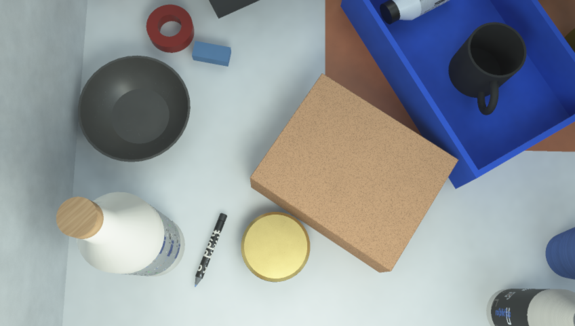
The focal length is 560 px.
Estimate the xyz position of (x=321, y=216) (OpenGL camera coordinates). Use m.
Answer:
(0.039, -0.062, -0.652)

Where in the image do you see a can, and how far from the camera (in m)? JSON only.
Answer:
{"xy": [275, 246], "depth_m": 0.677}

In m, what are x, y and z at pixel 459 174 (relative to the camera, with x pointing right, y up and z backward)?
(0.217, -0.014, -0.701)

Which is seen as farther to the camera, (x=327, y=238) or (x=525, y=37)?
(x=525, y=37)

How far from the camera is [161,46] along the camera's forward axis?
2.451 ft

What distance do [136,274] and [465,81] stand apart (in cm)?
47.5

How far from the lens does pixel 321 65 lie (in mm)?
768

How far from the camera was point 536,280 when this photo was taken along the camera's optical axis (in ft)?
2.348

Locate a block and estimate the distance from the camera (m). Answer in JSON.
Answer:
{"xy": [211, 53], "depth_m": 0.747}

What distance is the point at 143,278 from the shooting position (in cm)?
69.6

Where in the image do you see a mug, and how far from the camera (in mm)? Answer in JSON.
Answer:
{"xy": [492, 58], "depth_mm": 771}

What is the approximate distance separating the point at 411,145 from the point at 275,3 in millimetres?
285

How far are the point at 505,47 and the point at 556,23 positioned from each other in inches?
4.74

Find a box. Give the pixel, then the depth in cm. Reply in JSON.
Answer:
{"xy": [353, 174], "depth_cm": 66.5}

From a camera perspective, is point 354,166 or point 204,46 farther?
point 204,46

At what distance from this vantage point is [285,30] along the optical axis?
30.58 inches

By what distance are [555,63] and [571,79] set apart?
3.1cm

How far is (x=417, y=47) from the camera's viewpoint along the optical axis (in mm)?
774

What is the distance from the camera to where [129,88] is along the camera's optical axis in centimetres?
74.3

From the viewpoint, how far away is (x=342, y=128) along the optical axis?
0.677 m

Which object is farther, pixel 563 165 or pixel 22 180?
pixel 563 165
